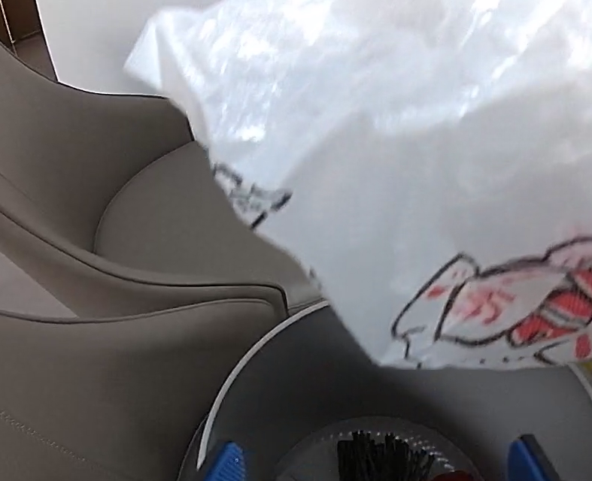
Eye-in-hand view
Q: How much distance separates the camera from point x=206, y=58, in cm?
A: About 8.6 cm from the camera.
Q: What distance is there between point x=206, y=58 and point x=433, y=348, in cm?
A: Somewhere around 8.4 cm.
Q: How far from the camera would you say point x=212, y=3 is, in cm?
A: Looks like 76.0 cm.
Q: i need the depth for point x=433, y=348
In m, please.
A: Approximately 0.108 m.
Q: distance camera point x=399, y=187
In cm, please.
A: The camera is 7.8 cm from point x=399, y=187.
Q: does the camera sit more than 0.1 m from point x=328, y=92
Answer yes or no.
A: no
